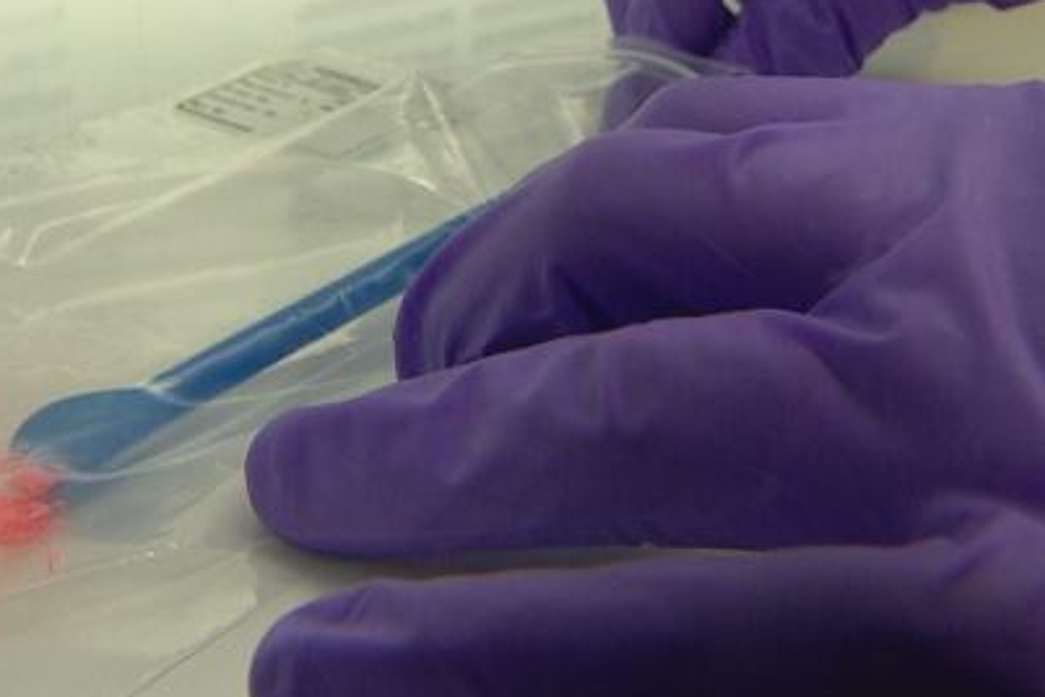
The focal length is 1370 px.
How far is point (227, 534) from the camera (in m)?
0.190
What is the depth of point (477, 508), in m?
0.181
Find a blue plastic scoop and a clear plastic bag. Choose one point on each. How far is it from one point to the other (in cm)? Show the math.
Blue plastic scoop: pixel (214, 368), depth ≈ 20.8 cm
Clear plastic bag: pixel (157, 310), depth ≈ 22.9 cm
Difference in the image plane ≈ 1.5 cm
Depth difference = 22.9 - 20.8 = 2.1 cm
Distance = √(difference in the image plane² + depth difference²) = √(1.5² + 2.1²) = 2.6 cm
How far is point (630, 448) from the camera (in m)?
0.176
